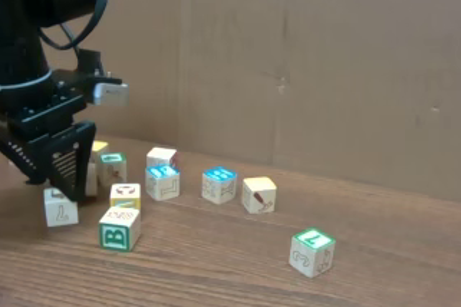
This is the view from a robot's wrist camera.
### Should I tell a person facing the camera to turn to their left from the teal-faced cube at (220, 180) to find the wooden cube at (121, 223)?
no

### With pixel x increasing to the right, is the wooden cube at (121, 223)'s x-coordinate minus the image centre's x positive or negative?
negative

